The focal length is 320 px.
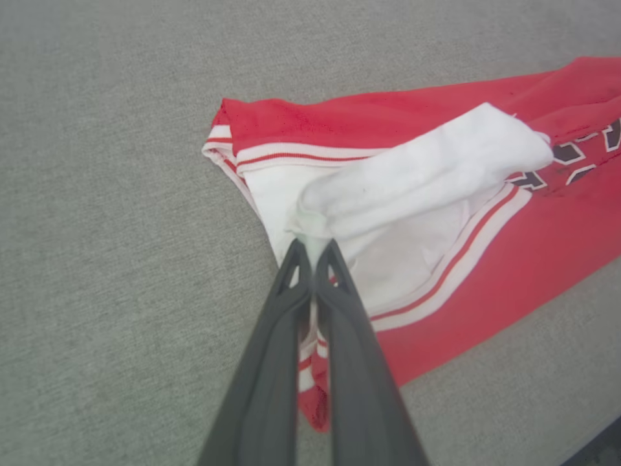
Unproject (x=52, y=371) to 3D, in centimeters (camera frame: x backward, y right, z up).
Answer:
(-15.6, -12.6, -6.8)

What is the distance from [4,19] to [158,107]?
183 mm

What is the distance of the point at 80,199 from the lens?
0.187m

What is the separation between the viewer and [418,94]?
0.223 meters

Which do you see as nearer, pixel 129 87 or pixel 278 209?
pixel 278 209

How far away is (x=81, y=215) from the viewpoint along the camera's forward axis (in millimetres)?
183

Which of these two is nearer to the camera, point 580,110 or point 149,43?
point 580,110

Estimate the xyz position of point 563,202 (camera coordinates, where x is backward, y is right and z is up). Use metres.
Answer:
(-0.210, 0.179, 0.021)

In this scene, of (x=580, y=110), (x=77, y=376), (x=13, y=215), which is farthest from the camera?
(x=580, y=110)

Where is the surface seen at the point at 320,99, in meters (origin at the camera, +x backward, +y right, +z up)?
(-0.224, 0.007, 0.096)

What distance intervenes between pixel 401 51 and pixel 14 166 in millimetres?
284

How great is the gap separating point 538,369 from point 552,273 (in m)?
0.062

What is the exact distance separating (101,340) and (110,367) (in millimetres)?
14

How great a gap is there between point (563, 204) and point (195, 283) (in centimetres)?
24.8

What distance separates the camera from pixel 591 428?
181 mm

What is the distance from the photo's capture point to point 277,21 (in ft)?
0.839

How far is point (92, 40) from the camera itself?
0.787 feet

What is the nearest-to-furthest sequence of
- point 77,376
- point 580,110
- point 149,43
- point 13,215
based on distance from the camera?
point 77,376 < point 13,215 < point 580,110 < point 149,43

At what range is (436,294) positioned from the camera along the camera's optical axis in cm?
18.1

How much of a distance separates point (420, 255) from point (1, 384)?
0.736 feet

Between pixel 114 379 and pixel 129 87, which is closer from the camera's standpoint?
pixel 114 379

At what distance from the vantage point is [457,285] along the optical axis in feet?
0.605

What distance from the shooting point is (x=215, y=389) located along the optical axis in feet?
0.527
